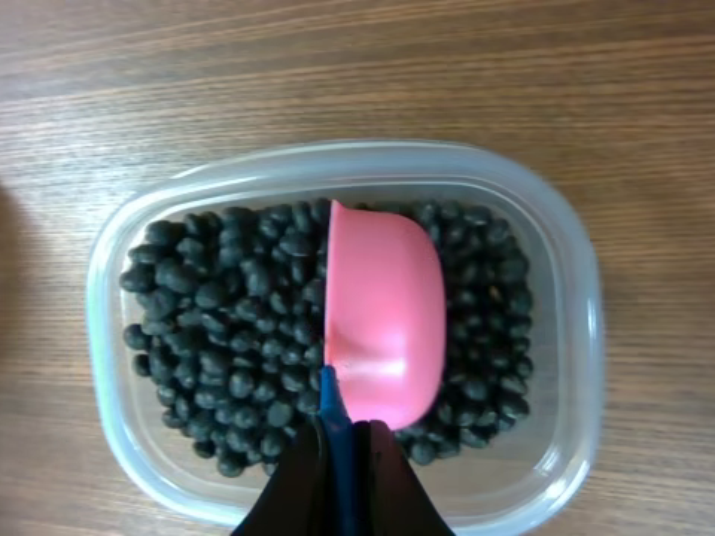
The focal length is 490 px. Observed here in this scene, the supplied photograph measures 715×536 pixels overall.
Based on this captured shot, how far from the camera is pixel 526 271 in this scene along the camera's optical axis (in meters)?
0.16

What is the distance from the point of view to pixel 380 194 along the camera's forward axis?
0.16 meters

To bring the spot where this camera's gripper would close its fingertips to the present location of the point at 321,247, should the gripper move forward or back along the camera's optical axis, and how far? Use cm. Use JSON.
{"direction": "forward", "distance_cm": 6.5}

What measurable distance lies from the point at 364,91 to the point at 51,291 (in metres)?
0.19

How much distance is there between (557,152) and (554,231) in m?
0.07

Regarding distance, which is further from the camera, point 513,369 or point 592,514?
point 592,514

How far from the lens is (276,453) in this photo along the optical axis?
16.5 centimetres

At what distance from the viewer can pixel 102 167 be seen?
0.24 m

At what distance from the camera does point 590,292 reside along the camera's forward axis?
0.13m

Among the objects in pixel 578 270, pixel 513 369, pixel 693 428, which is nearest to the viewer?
pixel 578 270

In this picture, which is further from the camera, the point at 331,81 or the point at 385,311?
the point at 331,81

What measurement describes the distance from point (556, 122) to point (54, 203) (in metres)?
0.24

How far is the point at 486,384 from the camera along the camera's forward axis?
172 mm

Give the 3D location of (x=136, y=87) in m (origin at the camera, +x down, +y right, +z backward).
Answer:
(-0.088, -0.107, -0.230)

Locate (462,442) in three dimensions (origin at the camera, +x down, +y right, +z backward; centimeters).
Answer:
(6.3, 3.8, -17.6)

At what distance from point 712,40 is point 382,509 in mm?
209

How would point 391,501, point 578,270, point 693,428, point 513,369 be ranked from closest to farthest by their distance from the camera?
point 391,501 → point 578,270 → point 513,369 → point 693,428

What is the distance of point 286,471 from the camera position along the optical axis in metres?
0.07

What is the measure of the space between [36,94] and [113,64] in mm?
48

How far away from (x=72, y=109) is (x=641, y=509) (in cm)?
32.0

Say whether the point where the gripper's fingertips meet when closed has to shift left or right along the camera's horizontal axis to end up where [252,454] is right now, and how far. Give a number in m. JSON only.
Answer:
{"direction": "left", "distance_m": 0.034}

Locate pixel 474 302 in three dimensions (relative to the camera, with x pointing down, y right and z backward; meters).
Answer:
(0.012, 0.041, -0.171)

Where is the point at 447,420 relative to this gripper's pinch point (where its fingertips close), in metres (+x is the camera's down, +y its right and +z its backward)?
(0.019, 0.034, -0.076)

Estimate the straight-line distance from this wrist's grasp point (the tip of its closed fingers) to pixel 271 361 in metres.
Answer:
0.07

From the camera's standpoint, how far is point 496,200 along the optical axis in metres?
0.14

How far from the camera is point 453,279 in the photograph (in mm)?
171

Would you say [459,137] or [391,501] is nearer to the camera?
[391,501]
